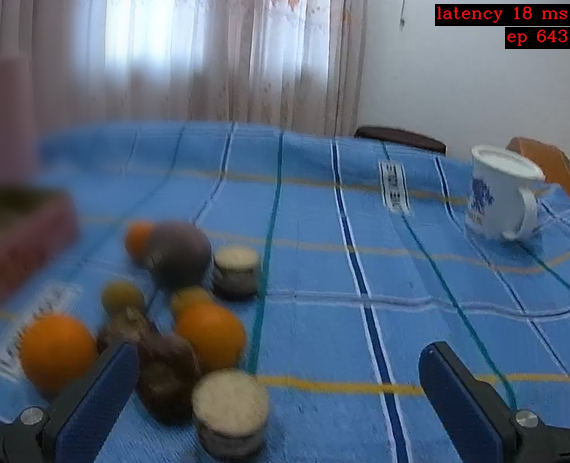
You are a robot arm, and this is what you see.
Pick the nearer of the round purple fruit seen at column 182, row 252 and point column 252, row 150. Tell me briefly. Should be the round purple fruit seen at column 182, row 252.
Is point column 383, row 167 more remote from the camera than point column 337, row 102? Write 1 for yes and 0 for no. 0
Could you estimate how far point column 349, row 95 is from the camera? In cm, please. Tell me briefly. 233.0 cm, roughly.
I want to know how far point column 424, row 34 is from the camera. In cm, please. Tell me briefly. About 203.1 cm from the camera.
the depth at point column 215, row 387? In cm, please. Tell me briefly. It's about 13.5 cm away.
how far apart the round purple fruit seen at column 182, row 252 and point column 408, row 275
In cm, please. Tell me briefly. Straight line: 18.3 cm.
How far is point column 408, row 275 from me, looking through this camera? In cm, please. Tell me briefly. That's 27.4 cm.
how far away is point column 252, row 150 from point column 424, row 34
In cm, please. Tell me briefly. My estimate is 230.4 cm.
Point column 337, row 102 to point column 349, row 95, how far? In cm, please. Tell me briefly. I'd say 16.3 cm.
